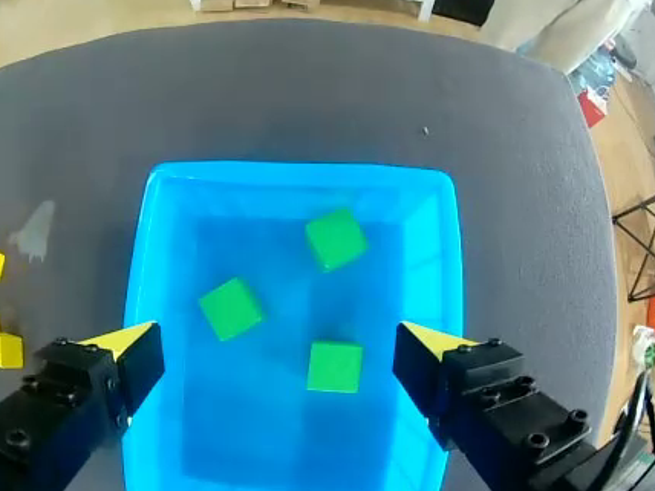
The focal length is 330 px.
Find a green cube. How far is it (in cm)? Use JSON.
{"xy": [230, 308], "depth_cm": 19.0}
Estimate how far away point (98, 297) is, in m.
0.223
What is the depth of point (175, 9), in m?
1.348
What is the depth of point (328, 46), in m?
0.278
